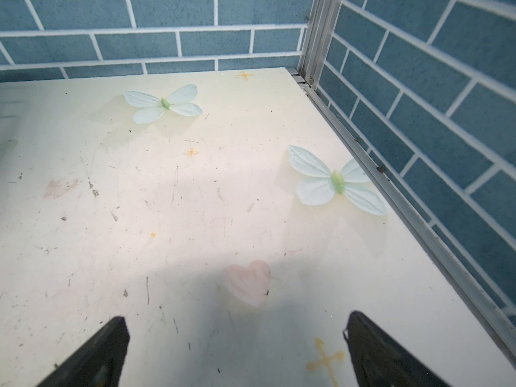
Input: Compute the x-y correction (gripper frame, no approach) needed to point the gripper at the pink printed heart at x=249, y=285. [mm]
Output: right by 13; down by 43
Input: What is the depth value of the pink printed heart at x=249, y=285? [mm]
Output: 168
